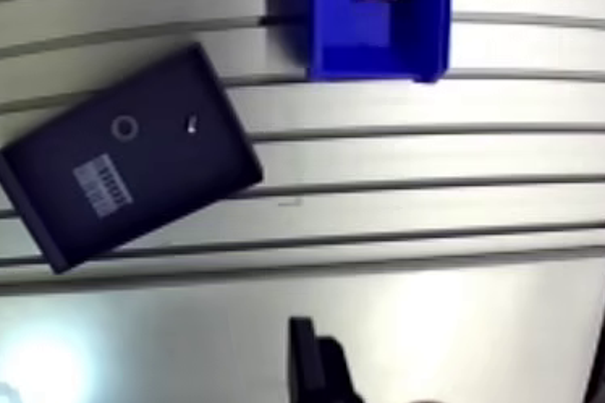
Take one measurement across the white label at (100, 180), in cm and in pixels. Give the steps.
Real size ≈ 5.1 cm
Edge pixels: (89, 160), (116, 210)
Size in pixels = √((116 - 89)² + (210 - 160)²) = 57 px
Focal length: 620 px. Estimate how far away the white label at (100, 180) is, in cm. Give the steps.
Distance = focal length × real size / size in pixels = 620 × 5.1 / 57 = 55.5 cm
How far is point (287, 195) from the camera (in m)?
0.55
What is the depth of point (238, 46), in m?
0.49
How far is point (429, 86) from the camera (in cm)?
50.2
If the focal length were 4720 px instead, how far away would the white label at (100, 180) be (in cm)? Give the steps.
Distance = focal length × real size / size in pixels = 4720 × 5.1 / 57 = 422.3 cm
